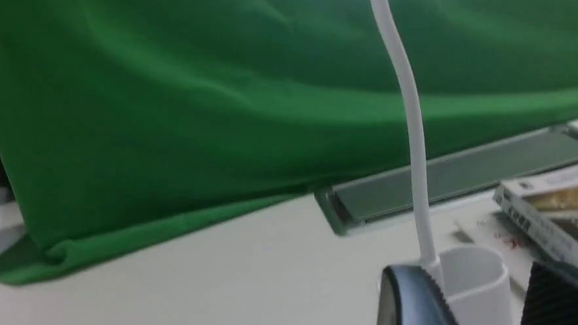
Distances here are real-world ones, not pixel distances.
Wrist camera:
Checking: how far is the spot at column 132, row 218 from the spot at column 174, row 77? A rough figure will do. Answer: Roughly 7 inches.
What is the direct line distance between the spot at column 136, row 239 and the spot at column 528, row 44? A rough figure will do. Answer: Roughly 19 inches.
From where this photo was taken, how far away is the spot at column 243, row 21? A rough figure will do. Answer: Roughly 25 inches.
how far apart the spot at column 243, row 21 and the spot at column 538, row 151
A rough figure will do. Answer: Roughly 13 inches.
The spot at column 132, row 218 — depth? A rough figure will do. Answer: Roughly 27 inches.
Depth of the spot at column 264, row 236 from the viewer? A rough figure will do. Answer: Roughly 24 inches.
